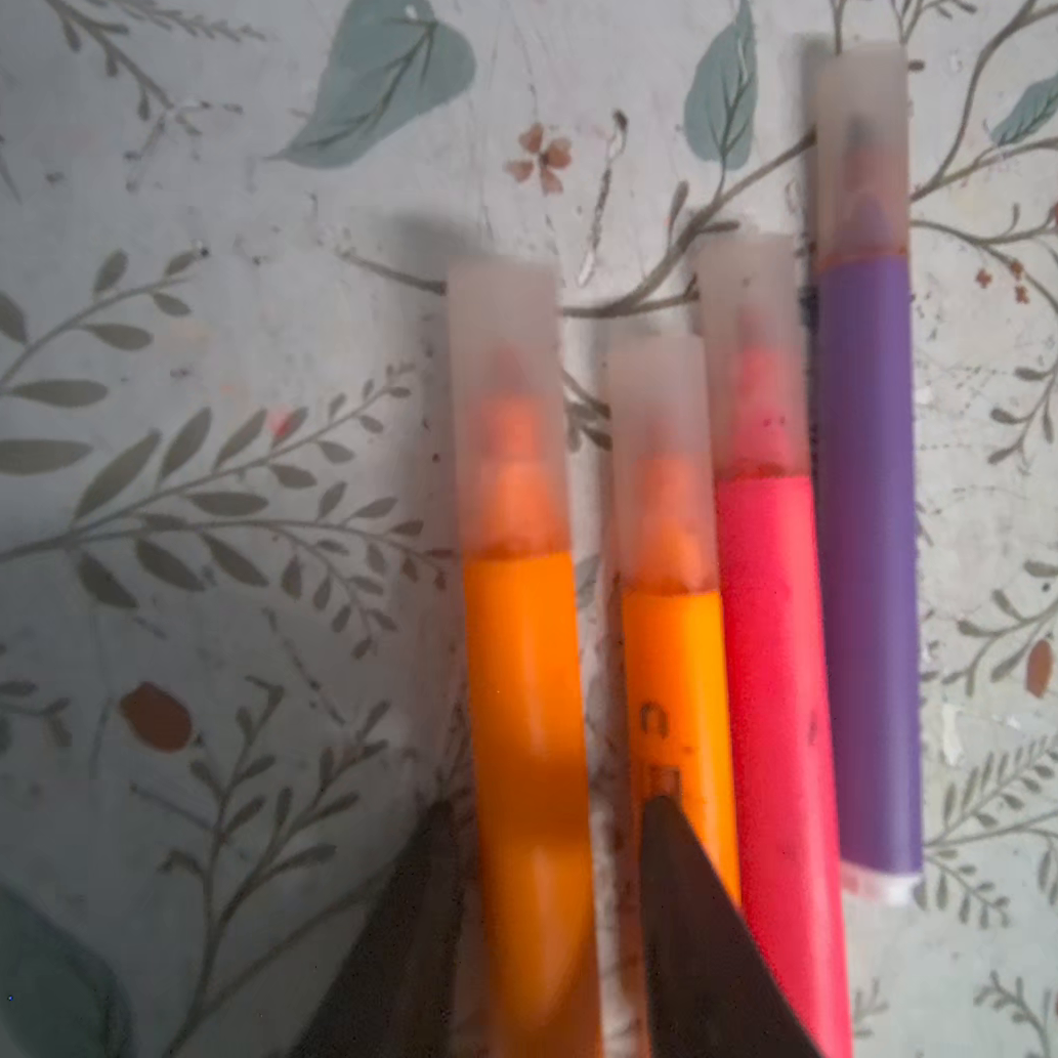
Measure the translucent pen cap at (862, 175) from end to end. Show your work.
Real size ≈ 3.7 cm
Endpoints: (859, 48), (864, 258)
Size in the image = √((864 - 859)² + (258 - 48)²) = 210 px
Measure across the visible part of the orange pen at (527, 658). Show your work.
Real size ≈ 1.5 cm
Endpoints: (468, 662), (579, 655)
Size in the image = √((579 - 468)² + (662 - 655)²) = 111 px
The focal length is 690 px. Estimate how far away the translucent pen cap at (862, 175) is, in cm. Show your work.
Distance from the camera = focal length × real size / size in the image = 690 × 3.7 / 210 = 12.2 cm
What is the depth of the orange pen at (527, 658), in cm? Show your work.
Distance from the camera = focal length × real size / size in the image = 690 × 1.5 / 111 = 9.3 cm
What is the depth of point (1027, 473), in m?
0.14
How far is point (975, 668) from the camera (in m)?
0.13
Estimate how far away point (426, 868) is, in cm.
8.4
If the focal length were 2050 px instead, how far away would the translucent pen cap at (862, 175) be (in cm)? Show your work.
Distance from the camera = focal length × real size / size in the image = 2050 × 3.7 / 210 = 36.1 cm
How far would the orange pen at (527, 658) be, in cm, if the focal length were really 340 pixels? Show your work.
Distance from the camera = focal length × real size / size in the image = 340 × 1.5 / 111 = 4.6 cm
